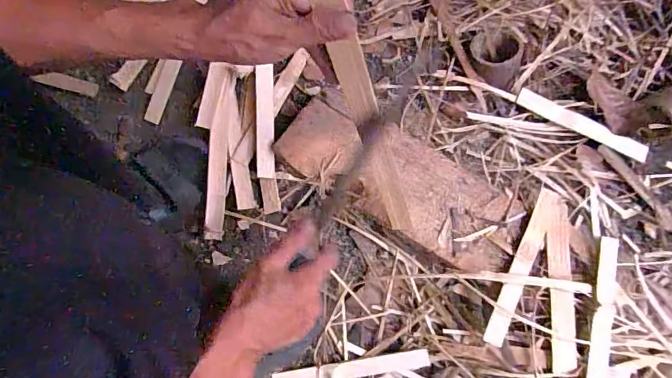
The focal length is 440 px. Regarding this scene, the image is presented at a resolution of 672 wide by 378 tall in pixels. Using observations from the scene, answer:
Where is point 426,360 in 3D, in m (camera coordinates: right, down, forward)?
(0.116, 0.219, 0.560)

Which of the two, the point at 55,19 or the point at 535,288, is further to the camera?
the point at 535,288

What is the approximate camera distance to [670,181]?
0.631 metres

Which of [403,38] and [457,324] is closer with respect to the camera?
[457,324]

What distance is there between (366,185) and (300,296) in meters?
0.224

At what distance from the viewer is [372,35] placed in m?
0.682

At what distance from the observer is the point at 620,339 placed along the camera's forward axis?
521mm

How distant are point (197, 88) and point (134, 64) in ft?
0.290

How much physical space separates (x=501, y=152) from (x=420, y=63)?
0.584 feet

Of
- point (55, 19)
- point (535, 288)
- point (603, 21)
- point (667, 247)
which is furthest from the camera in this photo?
point (603, 21)

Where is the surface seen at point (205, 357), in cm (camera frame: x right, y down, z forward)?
(-10.5, 13.6, 35.8)

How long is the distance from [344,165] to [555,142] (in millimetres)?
315

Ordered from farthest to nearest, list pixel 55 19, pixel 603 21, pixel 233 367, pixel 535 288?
1. pixel 603 21
2. pixel 535 288
3. pixel 233 367
4. pixel 55 19

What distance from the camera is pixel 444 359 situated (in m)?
0.563

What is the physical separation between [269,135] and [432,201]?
0.771 ft

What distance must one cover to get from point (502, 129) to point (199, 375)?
0.510m

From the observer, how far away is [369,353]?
0.576 meters

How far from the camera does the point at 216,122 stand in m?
0.622

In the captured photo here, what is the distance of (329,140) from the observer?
602 millimetres

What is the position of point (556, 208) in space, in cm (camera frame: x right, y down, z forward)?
(28.0, 2.5, 55.7)

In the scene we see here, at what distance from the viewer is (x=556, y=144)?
2.113 feet

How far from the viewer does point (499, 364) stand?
0.533 metres

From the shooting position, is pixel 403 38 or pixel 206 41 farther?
pixel 403 38
